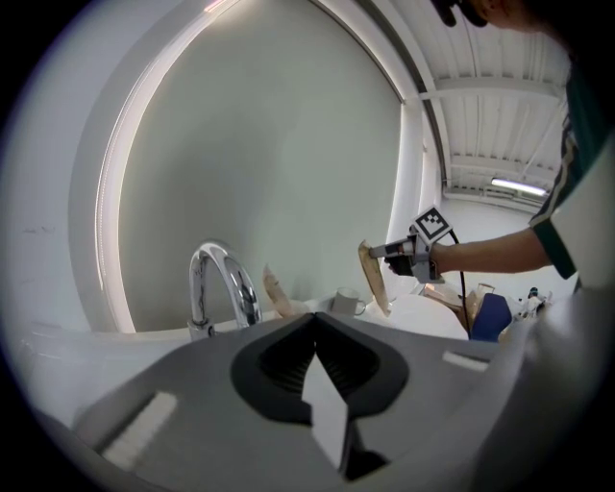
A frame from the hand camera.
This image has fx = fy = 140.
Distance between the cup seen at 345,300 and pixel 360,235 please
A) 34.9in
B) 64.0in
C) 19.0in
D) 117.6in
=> C) 19.0in
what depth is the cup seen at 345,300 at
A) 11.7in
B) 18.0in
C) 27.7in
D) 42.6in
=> B) 18.0in
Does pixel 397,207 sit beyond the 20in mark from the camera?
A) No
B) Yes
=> B) Yes
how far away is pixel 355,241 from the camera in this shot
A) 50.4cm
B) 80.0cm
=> B) 80.0cm
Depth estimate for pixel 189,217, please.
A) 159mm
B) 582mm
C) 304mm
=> C) 304mm
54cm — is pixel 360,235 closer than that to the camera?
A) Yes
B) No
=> B) No
